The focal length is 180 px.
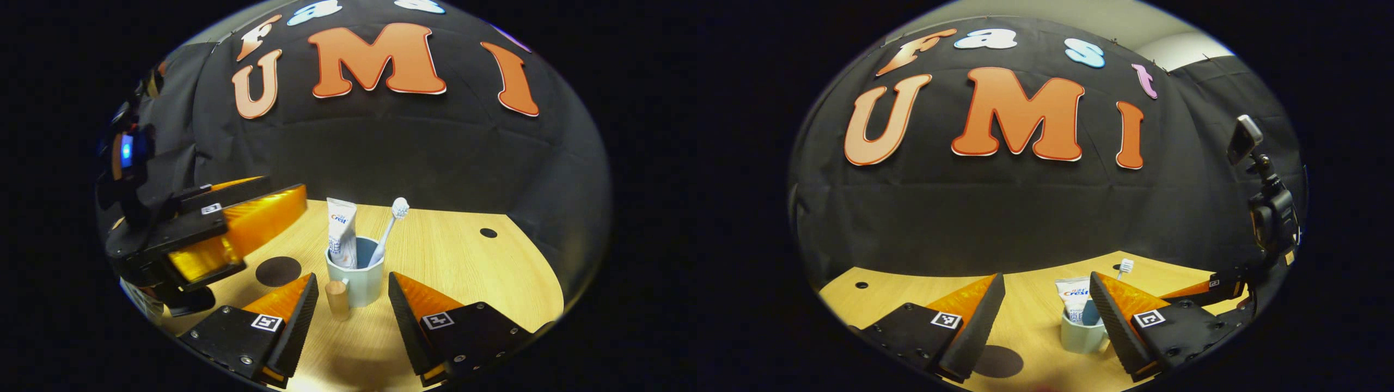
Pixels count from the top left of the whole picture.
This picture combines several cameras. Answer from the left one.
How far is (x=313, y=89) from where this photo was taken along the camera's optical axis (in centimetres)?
37.6

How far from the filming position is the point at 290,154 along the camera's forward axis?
52.6 centimetres

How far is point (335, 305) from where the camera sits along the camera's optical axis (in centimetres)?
15.0

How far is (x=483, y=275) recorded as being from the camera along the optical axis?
21.7 centimetres

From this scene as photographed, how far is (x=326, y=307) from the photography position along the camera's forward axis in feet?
0.680

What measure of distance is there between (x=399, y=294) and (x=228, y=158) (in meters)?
0.820

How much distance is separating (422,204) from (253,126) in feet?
2.119

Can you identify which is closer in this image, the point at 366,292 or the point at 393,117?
the point at 366,292

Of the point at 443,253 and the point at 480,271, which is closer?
the point at 480,271

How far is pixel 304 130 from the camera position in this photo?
46.2 cm

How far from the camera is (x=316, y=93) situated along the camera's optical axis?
383mm

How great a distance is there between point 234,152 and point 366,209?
0.612m

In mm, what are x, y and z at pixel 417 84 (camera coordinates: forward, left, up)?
(295, -158, 309)

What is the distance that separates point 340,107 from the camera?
0.393 meters

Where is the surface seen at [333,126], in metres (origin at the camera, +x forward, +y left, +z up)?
(0.432, 0.043, 0.227)

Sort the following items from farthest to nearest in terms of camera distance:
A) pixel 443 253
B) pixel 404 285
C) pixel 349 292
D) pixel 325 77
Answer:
pixel 325 77 > pixel 443 253 > pixel 349 292 > pixel 404 285

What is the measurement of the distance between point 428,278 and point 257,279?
306 millimetres
